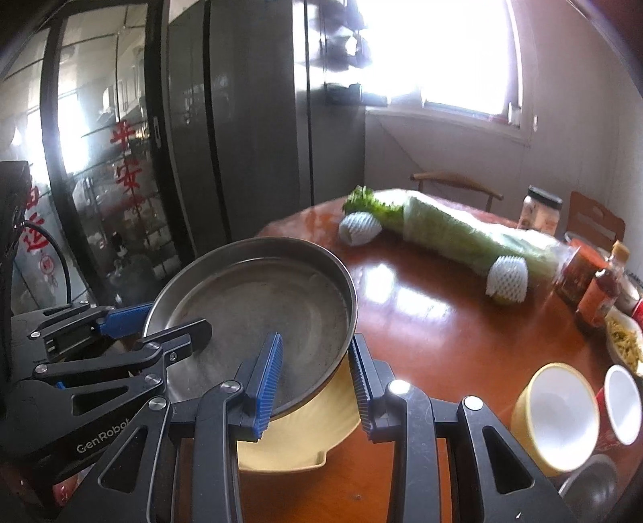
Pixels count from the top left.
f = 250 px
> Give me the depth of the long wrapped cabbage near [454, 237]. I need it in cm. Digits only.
32.8
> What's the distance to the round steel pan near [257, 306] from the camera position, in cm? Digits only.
16.5
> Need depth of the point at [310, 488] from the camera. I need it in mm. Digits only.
134
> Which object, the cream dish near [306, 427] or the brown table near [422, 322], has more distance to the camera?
brown table
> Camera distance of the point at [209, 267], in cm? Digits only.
18.1
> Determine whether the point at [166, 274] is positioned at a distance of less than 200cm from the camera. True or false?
true
